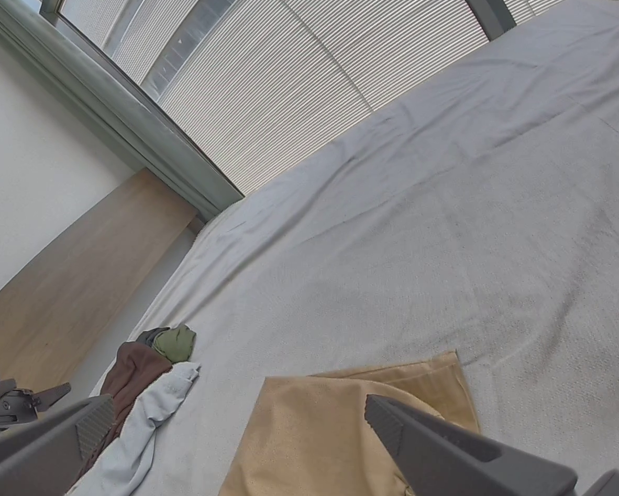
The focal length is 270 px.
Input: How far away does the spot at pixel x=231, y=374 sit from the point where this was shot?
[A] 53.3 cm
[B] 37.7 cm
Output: B
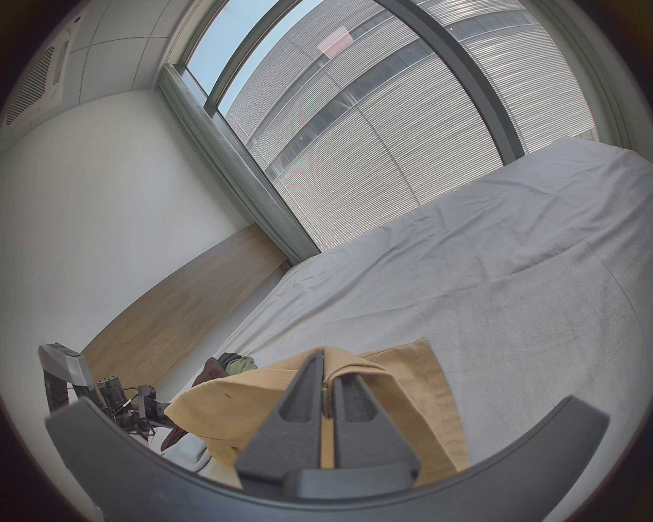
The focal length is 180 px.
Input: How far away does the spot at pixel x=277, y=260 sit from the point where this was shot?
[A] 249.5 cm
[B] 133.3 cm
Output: B
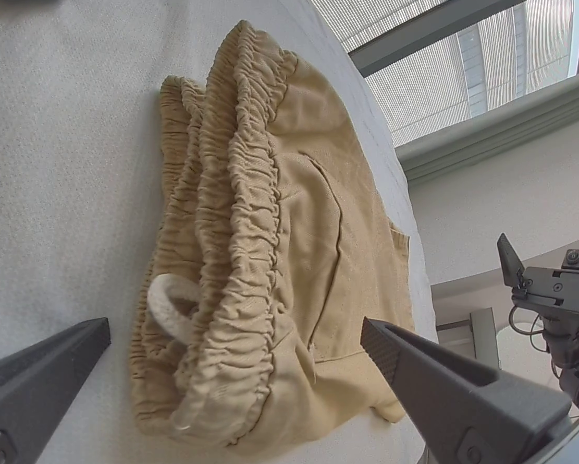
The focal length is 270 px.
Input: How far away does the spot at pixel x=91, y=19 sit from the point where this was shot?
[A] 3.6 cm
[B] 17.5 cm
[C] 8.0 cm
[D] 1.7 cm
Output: C
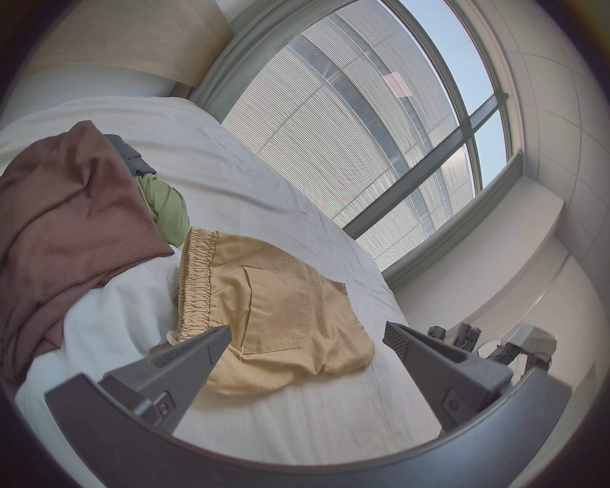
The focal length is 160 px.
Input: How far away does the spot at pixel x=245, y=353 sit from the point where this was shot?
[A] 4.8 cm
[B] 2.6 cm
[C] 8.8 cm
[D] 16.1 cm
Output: D
